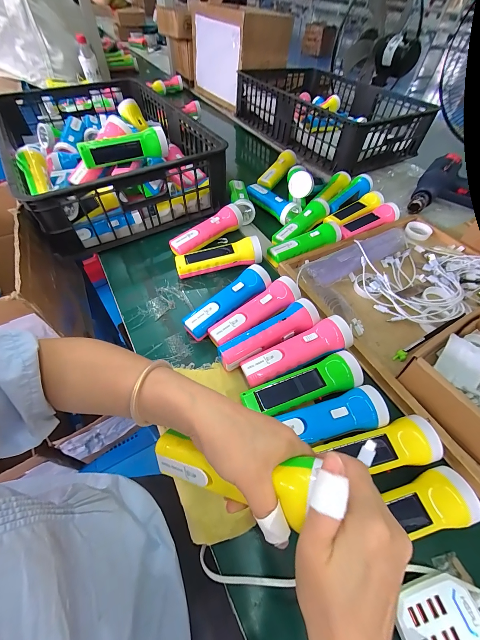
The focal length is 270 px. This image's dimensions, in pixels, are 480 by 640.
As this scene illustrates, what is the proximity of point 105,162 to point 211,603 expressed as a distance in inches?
28.93

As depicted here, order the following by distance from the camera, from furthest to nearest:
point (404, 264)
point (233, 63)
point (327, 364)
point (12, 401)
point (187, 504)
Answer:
1. point (233, 63)
2. point (404, 264)
3. point (327, 364)
4. point (187, 504)
5. point (12, 401)

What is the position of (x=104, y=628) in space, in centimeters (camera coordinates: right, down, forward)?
(-14.1, 32.0, 27.7)

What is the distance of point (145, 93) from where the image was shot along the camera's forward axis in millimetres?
781

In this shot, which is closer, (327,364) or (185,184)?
(327,364)

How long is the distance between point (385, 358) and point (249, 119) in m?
0.991

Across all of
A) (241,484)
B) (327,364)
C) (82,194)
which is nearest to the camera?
(241,484)

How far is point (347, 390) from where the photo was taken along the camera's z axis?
0.353 metres

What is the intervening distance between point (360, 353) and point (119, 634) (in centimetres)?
43.6

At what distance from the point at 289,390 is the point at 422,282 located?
369 mm

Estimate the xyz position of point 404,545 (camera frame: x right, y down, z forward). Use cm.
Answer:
(10.2, 13.9, 16.5)

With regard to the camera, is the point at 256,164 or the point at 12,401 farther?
the point at 256,164

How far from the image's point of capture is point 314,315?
1.371 ft

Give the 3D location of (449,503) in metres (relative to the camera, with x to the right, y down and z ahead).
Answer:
(0.217, 0.190, 0.277)

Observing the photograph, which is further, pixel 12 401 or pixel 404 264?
pixel 404 264

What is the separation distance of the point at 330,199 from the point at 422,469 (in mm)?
577

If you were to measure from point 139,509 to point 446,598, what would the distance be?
37.3 cm

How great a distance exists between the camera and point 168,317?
46.2cm

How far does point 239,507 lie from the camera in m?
0.229

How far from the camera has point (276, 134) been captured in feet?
2.943

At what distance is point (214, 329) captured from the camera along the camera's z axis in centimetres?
40.7

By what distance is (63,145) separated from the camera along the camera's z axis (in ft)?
2.069

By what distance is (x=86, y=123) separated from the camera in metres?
0.746
